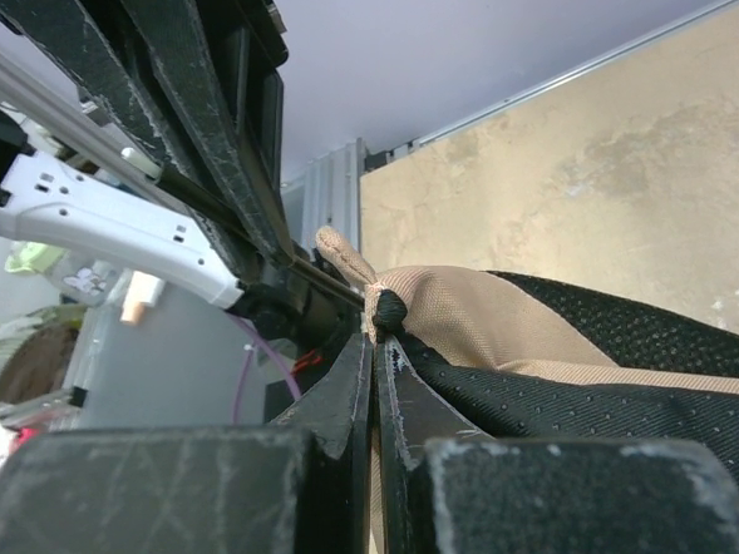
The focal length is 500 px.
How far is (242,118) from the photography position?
0.150 metres

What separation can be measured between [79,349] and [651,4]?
38.46 inches

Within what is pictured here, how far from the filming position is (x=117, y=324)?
837 millimetres

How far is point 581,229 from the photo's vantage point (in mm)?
466

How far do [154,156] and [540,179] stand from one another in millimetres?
459

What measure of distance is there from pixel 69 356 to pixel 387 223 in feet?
3.077

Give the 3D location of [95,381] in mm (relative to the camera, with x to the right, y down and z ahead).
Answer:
(-435, 167, 784)

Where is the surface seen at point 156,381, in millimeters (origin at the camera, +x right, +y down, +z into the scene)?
(-303, 149, 702)

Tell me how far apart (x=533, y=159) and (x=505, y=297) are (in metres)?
0.398

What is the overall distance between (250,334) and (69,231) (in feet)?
0.913

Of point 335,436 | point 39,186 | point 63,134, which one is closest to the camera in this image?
point 335,436

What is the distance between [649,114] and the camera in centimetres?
48.7

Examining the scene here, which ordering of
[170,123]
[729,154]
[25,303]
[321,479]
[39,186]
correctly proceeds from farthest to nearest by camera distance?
1. [25,303]
2. [729,154]
3. [39,186]
4. [170,123]
5. [321,479]

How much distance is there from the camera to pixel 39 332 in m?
1.312

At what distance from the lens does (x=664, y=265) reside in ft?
1.344

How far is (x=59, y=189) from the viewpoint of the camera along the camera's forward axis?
38.3 cm

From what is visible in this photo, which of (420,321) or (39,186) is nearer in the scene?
(420,321)

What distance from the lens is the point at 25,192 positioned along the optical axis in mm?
369

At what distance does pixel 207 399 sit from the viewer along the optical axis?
62.6cm

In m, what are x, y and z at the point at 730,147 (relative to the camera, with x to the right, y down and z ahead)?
(0.320, -0.115, 0.426)

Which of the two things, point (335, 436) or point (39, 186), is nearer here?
point (335, 436)

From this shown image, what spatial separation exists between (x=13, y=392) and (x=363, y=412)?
143.3 centimetres

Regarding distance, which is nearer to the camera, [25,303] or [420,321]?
[420,321]
